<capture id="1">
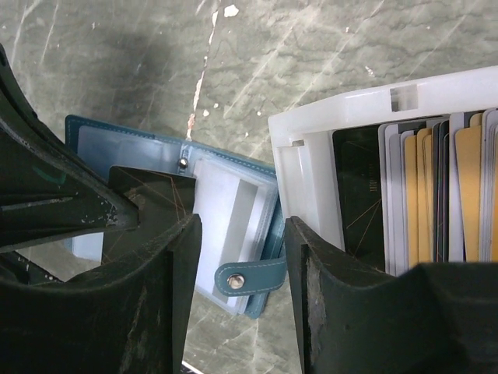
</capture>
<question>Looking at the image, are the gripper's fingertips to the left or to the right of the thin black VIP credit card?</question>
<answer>Left</answer>
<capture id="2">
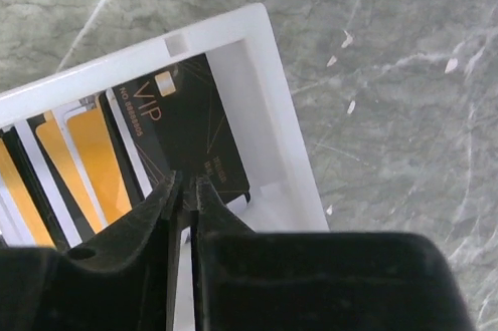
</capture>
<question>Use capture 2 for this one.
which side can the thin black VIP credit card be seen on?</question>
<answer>Left</answer>
